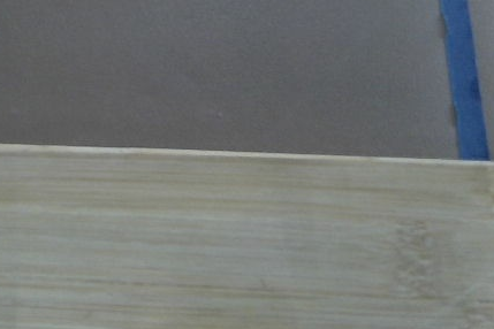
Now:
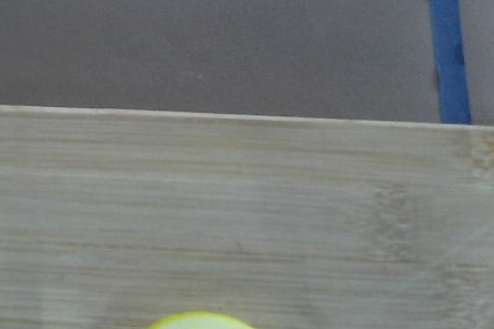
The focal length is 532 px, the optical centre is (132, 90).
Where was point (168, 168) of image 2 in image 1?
[192, 206]
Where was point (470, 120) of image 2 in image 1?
[488, 155]
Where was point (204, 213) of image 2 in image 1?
[228, 250]
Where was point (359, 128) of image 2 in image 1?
[379, 165]
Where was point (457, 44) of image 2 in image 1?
[473, 79]
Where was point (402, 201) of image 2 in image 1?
[423, 238]
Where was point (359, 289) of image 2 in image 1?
[383, 325]
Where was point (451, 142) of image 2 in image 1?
[470, 178]
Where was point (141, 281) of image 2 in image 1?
[167, 318]
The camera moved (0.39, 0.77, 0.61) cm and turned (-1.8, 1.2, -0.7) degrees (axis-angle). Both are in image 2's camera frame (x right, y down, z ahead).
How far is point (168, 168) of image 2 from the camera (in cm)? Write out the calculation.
Match in image 1: (192, 206)
Lens distortion: small
Corrected for the turn = (192, 206) rotated by (1.8, -1.2, 0.7) degrees = (179, 189)
Disparity in y = 189 - 168 = 21 px
Pixels from centre = 189 - 90 = 99 px
Depth = (focal length × move down - pixels from centre × move ahead) / disparity = (532 × 0.77 - 99 × 0.61) / 21 = (409.64 - 60.39) / 21 = 349.25 / 21 = 16.6 cm
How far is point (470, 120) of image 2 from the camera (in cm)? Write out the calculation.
Match in image 1: (488, 155)
Lens distortion: small
Corrected for the turn = (488, 155) rotated by (1.8, -1.2, 0.7) degrees = (470, 142)
Disparity in y = 142 - 120 = 22 px
Pixels from centre = 142 - 90 = 52 px
Depth = (focal length × move down - pixels from centre × move ahead) / disparity = (532 × 0.77 - 52 × 0.61) / 22 = (409.64 - 31.72) / 22 = 377.92 / 22 = 17.2 cm
